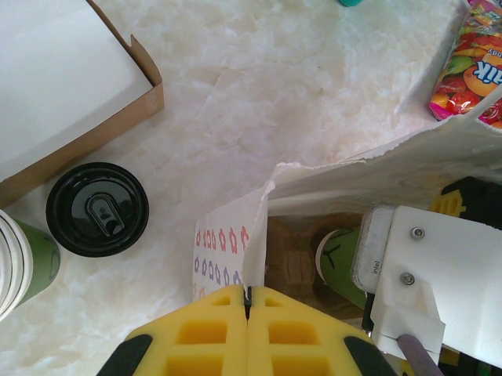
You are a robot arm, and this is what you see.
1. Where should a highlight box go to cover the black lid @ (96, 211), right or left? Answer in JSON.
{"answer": "left"}
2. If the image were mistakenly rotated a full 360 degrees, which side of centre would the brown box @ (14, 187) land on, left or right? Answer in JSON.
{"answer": "left"}
